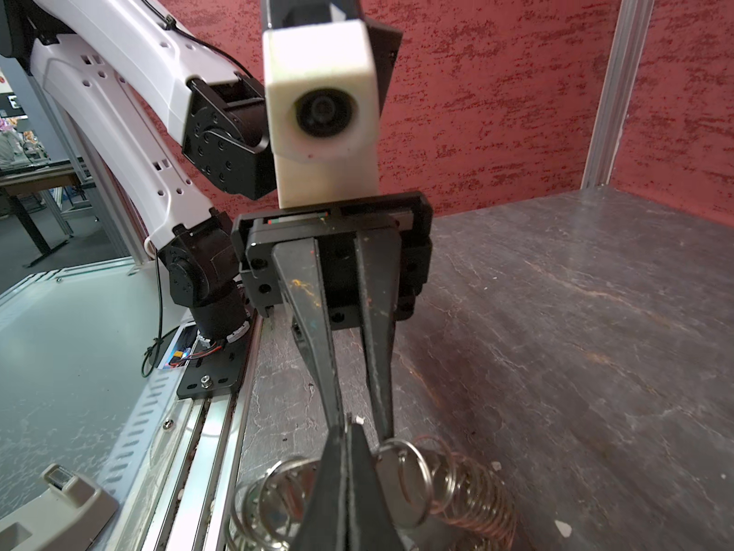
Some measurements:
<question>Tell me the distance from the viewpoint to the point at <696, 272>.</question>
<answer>approximately 16.8 inches</answer>
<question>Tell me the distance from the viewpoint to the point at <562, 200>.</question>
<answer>approximately 25.7 inches</answer>
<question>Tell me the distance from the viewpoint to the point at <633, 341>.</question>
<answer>approximately 13.6 inches</answer>
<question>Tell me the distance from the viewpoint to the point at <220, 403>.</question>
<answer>approximately 12.7 inches</answer>
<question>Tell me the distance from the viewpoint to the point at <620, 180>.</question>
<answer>approximately 27.6 inches</answer>
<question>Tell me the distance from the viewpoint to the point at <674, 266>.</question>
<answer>approximately 17.4 inches</answer>
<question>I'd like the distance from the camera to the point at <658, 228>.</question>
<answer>approximately 20.7 inches</answer>
